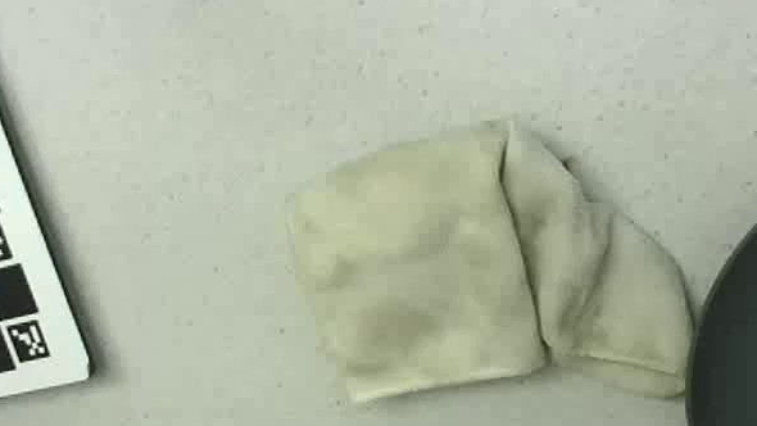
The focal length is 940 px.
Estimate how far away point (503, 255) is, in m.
0.444
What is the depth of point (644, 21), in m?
0.421
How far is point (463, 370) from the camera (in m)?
0.490
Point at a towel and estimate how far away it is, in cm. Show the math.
Pixel: (468, 267)
Opposite edges: (295, 264), (671, 258)
Size in the image = √((671 - 295)² + (264 - 258)²) = 376 px
Real size ≈ 18.6 cm
Depth = focal length × real size / size in the image = 940 × 18.6 / 376 = 46.5 cm
